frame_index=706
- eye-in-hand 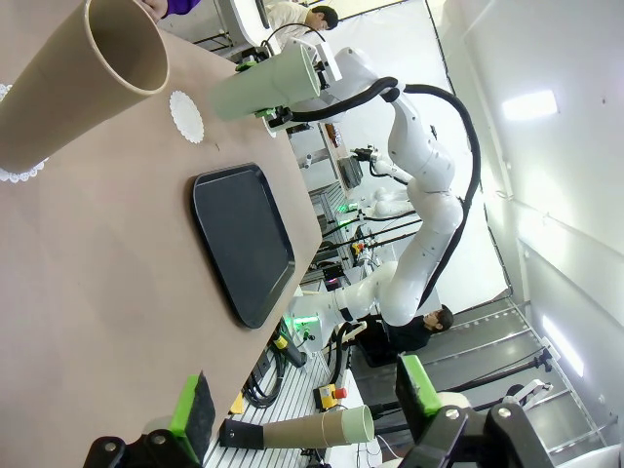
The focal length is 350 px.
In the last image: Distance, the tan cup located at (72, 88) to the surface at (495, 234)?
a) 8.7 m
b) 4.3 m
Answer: b)
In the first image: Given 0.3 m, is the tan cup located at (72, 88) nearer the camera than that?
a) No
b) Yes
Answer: b)
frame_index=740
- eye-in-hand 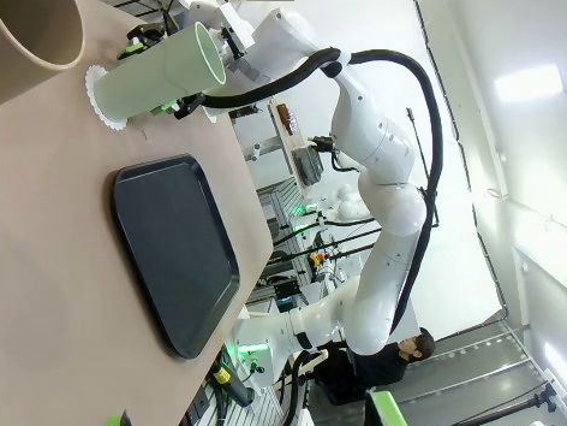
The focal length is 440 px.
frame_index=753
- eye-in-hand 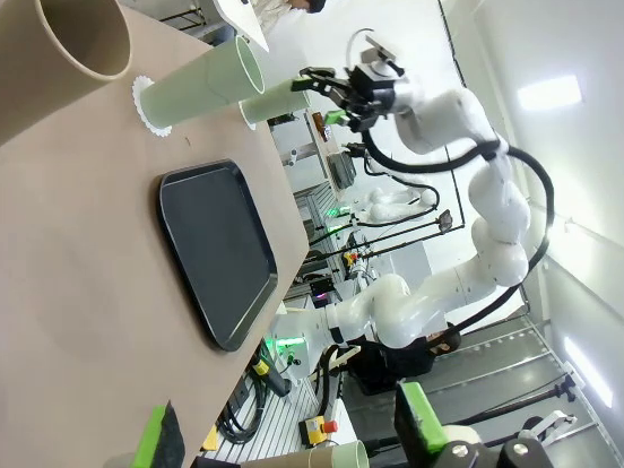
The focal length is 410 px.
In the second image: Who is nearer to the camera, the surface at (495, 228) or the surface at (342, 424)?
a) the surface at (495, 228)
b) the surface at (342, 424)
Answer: b)
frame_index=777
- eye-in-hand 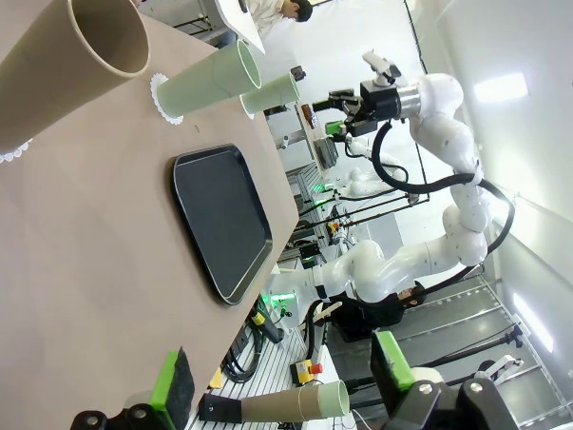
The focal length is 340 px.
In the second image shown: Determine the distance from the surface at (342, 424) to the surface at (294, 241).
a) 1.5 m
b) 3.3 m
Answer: a)
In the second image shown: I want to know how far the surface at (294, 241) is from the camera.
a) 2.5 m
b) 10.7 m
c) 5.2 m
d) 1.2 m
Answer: a)
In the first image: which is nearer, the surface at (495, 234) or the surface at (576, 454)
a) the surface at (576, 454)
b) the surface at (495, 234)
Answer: a)
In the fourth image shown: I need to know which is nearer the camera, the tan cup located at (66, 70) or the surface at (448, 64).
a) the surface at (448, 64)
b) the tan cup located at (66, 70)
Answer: b)
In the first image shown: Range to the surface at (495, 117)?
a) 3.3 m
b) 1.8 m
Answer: a)
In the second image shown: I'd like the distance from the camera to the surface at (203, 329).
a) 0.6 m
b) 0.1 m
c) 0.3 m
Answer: a)
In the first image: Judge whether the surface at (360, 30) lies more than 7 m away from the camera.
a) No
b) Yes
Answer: a)
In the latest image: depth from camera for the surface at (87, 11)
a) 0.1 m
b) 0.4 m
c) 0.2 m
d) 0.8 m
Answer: c)
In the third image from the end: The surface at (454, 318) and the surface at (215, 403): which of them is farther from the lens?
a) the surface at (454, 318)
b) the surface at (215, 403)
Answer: a)
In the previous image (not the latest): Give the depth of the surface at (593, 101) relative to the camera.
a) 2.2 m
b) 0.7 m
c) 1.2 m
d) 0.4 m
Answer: a)
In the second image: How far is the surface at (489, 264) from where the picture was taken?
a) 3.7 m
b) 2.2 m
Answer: a)
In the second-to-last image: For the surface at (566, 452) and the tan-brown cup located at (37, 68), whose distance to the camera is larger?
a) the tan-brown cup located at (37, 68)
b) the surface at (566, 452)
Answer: b)
